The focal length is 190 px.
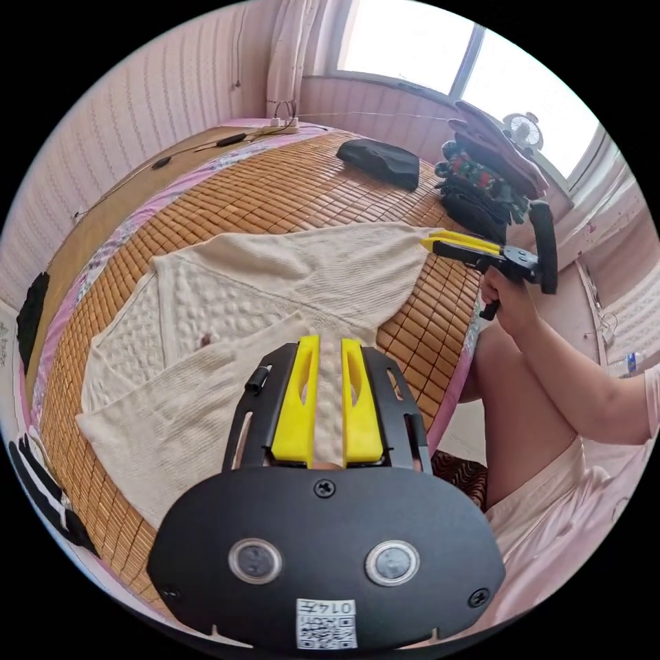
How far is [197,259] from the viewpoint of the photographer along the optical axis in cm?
33.7

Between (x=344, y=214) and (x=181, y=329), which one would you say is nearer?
(x=181, y=329)

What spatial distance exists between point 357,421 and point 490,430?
1.433 ft

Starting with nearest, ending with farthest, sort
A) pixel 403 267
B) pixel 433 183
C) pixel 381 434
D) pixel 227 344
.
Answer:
1. pixel 381 434
2. pixel 227 344
3. pixel 403 267
4. pixel 433 183

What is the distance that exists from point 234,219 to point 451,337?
565 millimetres

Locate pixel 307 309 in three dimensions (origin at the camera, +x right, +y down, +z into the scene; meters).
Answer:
(-0.039, -0.045, 0.311)

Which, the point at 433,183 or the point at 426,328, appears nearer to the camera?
the point at 426,328

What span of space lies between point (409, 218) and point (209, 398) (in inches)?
24.43

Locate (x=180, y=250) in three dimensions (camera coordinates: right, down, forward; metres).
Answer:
(-0.346, -0.198, 0.337)

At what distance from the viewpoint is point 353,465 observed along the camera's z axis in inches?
2.40

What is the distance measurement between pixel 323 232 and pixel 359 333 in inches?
9.54

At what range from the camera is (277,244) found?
1.162 ft

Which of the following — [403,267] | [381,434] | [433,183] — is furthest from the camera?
[433,183]

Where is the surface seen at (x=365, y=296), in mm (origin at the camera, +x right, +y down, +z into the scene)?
(59, -70, 331)

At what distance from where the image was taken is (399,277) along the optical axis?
0.363 meters

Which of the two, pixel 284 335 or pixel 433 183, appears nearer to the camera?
pixel 284 335

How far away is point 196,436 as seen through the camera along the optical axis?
220 mm

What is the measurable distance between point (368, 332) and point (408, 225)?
0.335m

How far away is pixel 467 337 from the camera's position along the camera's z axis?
0.355m

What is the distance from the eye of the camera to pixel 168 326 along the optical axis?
0.939ft

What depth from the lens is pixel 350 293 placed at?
329mm

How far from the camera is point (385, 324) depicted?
33.3 centimetres

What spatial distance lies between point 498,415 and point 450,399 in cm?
12.6
